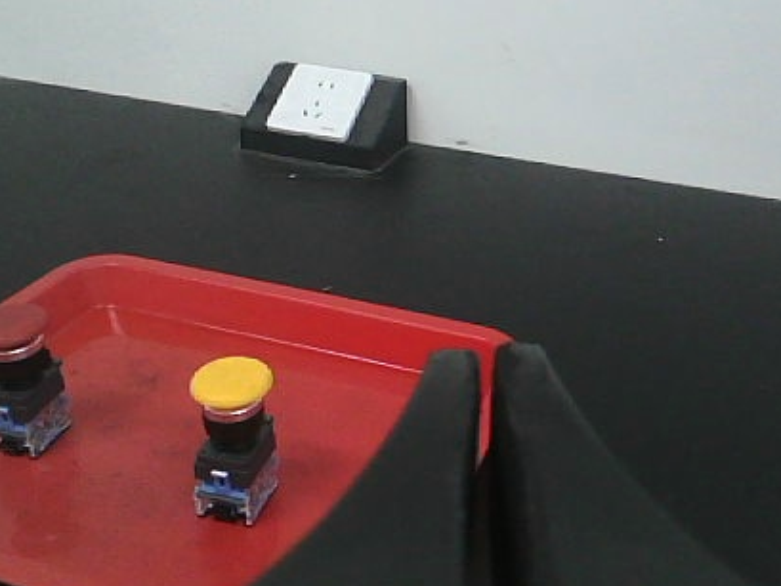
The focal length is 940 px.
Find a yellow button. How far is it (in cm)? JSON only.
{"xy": [237, 382], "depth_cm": 45.8}
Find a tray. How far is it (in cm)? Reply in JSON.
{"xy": [88, 525], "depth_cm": 46.8}
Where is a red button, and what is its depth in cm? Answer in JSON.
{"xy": [8, 327], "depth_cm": 49.2}
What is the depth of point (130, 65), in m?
1.06
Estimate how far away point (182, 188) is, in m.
0.85
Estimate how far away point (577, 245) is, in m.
0.78
